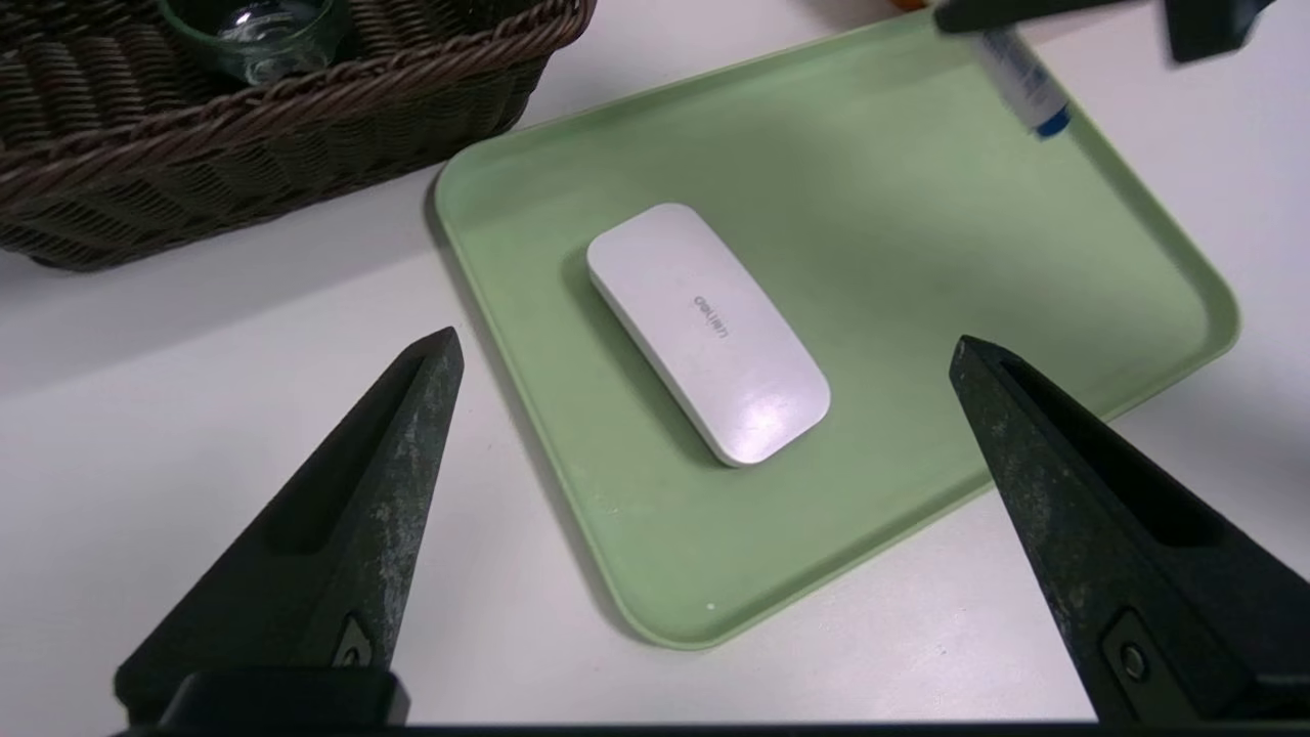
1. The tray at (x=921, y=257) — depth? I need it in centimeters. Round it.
36 centimeters.
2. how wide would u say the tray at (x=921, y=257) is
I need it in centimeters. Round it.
27 centimeters.
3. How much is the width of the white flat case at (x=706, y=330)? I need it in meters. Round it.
0.06 meters.
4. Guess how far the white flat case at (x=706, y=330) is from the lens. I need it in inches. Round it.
12 inches.
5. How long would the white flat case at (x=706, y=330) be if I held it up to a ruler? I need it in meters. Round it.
0.13 meters.
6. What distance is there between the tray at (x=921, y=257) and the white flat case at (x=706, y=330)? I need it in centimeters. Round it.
15 centimeters.
